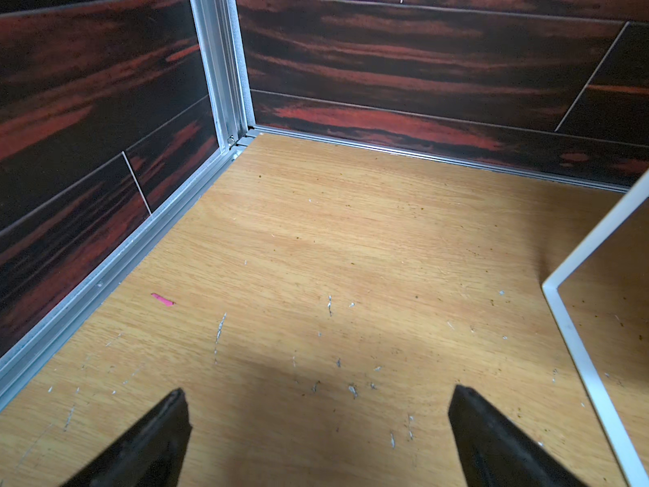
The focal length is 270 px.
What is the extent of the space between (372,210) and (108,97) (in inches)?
11.14

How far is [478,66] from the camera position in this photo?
0.33 m

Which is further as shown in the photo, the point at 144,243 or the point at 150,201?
the point at 150,201

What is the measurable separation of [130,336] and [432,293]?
0.24 metres

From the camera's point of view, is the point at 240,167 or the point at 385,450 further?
the point at 240,167

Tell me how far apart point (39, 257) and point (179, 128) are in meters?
0.20

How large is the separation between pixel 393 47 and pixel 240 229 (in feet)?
0.92

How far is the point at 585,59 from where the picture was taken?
12.18 inches

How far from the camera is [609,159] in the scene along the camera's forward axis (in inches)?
14.37

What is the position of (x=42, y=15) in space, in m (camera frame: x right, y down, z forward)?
(-0.206, -0.156, 0.195)

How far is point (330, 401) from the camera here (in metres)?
0.18

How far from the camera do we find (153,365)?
18.4 centimetres

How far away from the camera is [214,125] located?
1.297 feet

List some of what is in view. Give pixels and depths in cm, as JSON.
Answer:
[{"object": "small pink scrap", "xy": [162, 299], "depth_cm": 22.2}]

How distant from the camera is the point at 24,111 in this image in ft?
0.65

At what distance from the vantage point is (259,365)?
0.19m

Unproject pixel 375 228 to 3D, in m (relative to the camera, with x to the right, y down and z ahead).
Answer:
(0.054, -0.015, 0.294)
